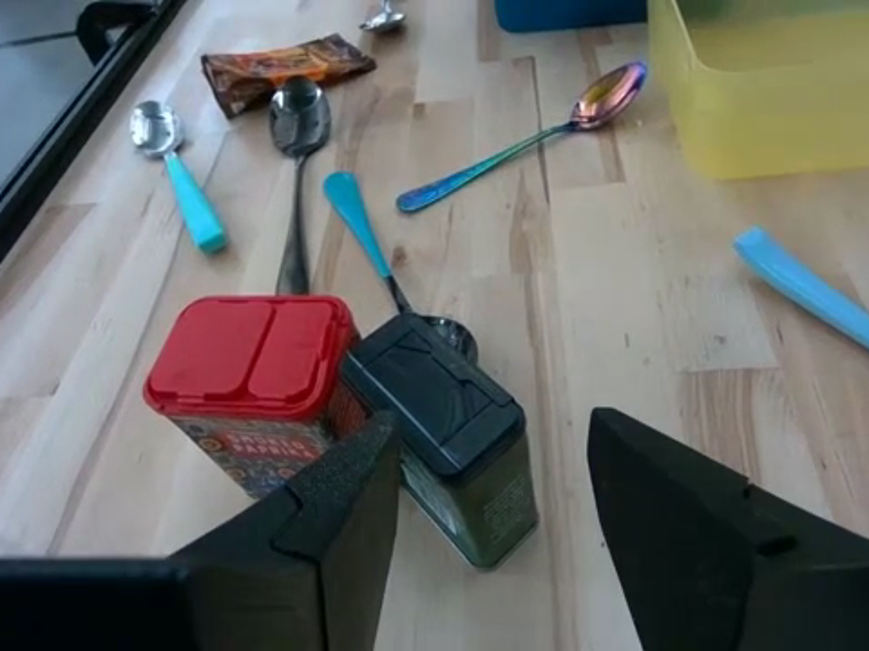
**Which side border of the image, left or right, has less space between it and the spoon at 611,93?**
right

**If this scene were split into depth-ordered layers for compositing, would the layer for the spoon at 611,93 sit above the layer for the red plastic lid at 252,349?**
no

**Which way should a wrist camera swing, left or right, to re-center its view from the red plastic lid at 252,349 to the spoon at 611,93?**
right

